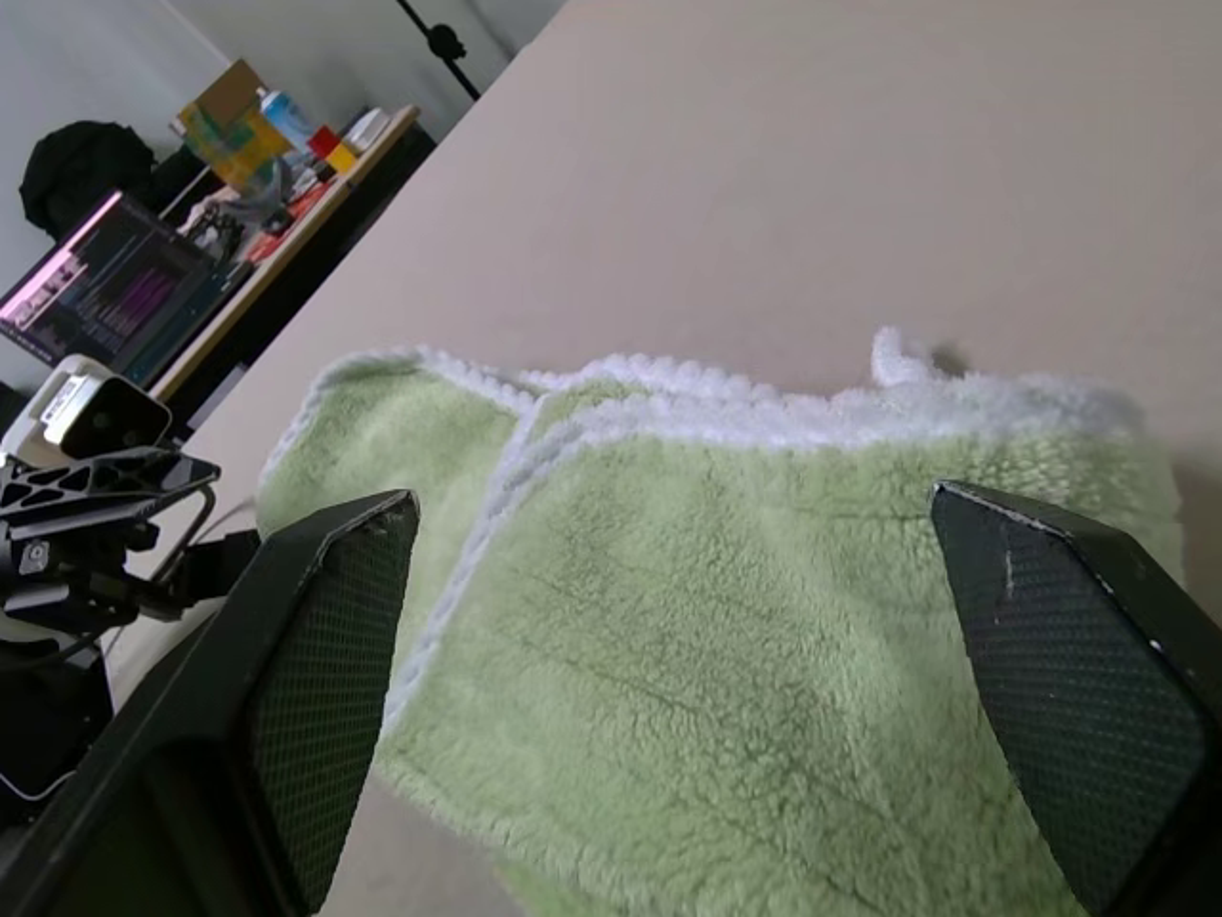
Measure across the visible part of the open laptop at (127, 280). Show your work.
Real size ≈ 24.8 cm
Endpoints: (62, 356), (173, 229)
Apparent size = √((173 − 62)² + (356 − 229)²) = 169 px
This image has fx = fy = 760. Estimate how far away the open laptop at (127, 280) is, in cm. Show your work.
Distance from the camera = focal length × real size ÷ apparent size = 760 × 24.8 ÷ 169 = 111.5 cm
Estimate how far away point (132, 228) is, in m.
1.14
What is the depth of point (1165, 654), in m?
0.06
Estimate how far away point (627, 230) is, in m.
0.32
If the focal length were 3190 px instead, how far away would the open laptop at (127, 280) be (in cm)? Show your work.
Distance from the camera = focal length × real size ÷ apparent size = 3190 × 24.8 ÷ 169 = 468.1 cm
